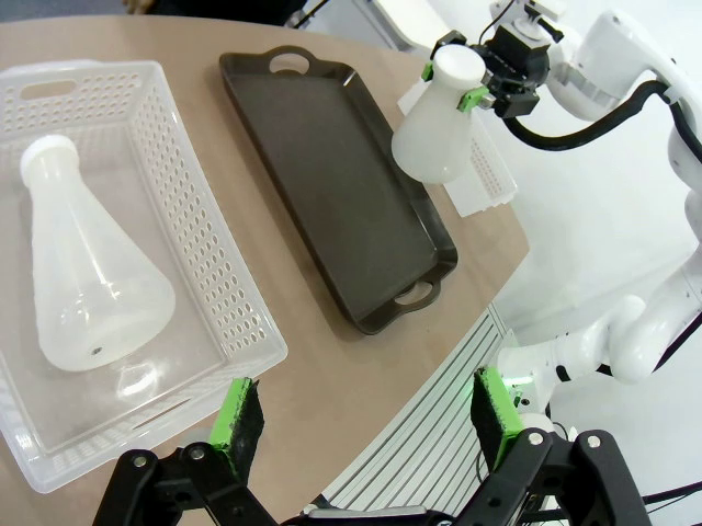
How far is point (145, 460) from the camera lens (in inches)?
3.65

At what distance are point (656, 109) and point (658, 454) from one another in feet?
5.177

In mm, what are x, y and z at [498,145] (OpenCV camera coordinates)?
(620, -519, 1535)

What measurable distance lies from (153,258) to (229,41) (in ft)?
1.151

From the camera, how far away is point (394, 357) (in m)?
0.493

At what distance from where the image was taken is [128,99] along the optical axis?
30.9 cm

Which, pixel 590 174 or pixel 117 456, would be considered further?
pixel 590 174

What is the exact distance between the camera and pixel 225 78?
41.7 cm

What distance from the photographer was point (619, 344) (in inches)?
27.43

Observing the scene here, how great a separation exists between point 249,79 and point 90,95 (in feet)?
0.819

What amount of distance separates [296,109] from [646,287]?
5.161 feet

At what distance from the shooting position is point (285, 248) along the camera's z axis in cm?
43.1

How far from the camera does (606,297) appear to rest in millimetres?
1456

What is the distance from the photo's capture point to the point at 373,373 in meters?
0.457

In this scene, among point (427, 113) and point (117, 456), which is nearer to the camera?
point (117, 456)

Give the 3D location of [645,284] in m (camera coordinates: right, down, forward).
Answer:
(1.229, 0.065, 1.335)

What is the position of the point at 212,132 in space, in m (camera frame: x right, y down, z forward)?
(-0.156, -0.154, 0.411)

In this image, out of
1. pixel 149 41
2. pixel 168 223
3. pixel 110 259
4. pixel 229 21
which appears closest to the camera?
pixel 110 259

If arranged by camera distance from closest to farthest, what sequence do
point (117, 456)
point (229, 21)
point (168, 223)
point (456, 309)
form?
point (117, 456) < point (168, 223) < point (229, 21) < point (456, 309)

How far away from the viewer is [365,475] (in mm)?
560

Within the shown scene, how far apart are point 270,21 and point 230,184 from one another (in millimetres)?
483

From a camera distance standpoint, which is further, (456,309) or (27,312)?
(456,309)
